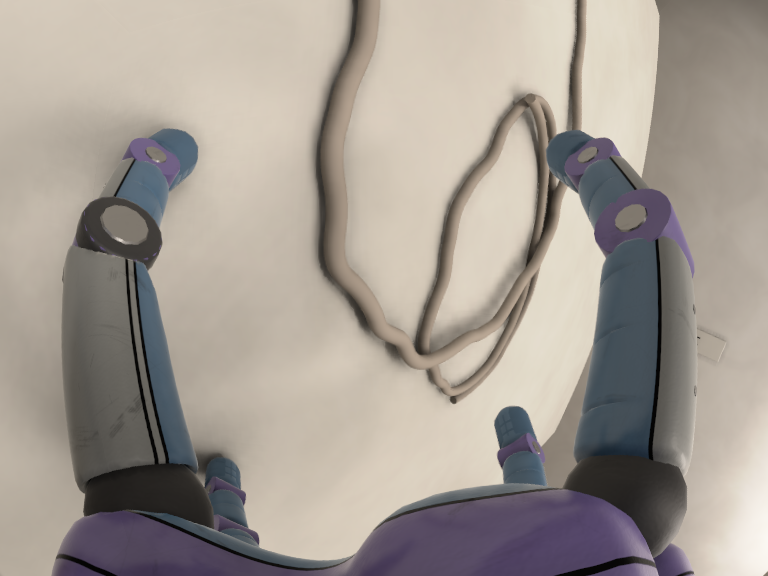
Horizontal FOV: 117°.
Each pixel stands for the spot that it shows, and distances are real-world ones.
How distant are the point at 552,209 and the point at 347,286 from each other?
0.281m

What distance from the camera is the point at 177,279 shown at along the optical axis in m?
0.158

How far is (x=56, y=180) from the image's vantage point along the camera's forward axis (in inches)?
4.12

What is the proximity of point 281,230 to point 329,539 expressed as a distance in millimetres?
337

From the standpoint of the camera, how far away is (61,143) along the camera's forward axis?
0.101 meters

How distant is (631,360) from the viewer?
0.054 m

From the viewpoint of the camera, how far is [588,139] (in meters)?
0.111

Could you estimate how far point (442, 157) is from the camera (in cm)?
25.5

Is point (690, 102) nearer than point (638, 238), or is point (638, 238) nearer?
point (638, 238)

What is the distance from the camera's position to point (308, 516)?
298 mm

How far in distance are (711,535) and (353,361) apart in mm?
2644

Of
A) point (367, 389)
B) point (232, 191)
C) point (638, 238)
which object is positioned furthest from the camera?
point (367, 389)

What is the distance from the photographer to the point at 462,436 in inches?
18.70

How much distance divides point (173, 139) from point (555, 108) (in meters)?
0.383

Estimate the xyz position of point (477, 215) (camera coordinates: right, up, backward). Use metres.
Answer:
(0.079, 0.062, -0.310)

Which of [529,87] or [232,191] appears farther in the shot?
[529,87]

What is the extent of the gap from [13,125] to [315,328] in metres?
0.196

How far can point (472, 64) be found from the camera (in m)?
0.241

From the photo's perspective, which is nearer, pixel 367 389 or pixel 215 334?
pixel 215 334

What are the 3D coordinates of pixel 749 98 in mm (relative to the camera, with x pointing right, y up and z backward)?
(1813, 940, -1064)

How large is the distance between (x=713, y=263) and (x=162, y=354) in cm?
213.5

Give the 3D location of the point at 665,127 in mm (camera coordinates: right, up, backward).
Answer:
(1459, 832, -1450)

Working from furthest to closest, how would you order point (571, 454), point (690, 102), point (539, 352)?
point (571, 454)
point (690, 102)
point (539, 352)
